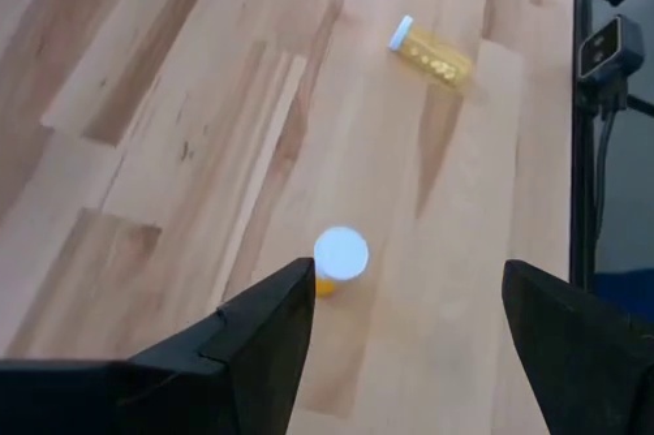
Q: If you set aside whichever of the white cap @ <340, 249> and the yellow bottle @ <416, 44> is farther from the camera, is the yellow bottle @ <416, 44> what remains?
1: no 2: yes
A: 1
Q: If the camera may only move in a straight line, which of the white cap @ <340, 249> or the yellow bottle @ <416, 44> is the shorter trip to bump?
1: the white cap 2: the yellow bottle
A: 1
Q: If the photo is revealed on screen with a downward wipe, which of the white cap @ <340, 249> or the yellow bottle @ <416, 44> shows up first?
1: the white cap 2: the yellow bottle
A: 2
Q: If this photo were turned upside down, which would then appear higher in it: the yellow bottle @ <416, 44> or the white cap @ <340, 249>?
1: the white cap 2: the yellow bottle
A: 1
